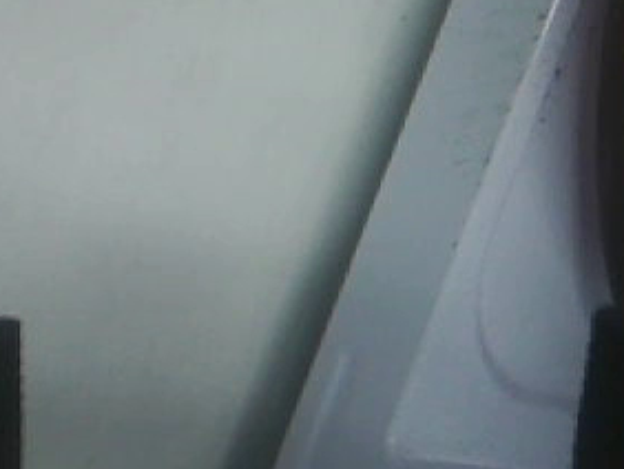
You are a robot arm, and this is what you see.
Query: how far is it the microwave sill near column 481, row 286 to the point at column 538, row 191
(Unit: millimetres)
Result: Best guess: 24 mm.
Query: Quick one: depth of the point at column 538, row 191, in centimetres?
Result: Maybe 23.5 cm.
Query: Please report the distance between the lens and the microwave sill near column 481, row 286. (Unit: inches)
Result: About 9.1 in from the camera.
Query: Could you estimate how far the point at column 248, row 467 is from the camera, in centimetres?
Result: I'd estimate 26.1 cm.
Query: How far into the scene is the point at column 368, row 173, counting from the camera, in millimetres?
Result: Close to 258 mm.
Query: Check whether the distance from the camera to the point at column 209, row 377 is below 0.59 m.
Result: Yes
